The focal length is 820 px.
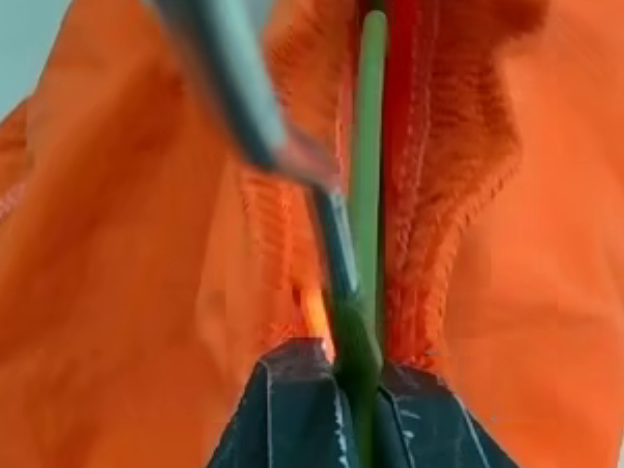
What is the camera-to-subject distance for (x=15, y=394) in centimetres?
20.2

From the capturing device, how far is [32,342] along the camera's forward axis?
206 millimetres

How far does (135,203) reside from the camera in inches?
8.82

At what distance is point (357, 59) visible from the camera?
11.4 cm

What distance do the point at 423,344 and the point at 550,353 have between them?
0.313 ft

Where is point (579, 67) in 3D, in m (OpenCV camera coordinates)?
(0.072, -0.045, 0.229)

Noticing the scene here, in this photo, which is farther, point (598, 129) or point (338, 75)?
point (598, 129)

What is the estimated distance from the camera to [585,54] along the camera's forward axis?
23.1 centimetres

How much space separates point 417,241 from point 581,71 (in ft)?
0.452

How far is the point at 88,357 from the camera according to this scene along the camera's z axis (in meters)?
0.210

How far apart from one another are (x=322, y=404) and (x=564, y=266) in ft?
0.460

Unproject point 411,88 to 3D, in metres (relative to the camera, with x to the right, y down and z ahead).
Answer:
(0.014, -0.021, 0.122)

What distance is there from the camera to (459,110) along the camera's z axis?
12.4 centimetres

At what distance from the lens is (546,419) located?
190mm

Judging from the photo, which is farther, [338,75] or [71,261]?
[71,261]

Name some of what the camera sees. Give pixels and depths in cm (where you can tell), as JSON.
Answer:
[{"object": "wire hanger", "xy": [367, 143]}, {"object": "bright orange shorts", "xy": [46, 408], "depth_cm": 20.3}]

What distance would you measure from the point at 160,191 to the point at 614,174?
0.403 ft
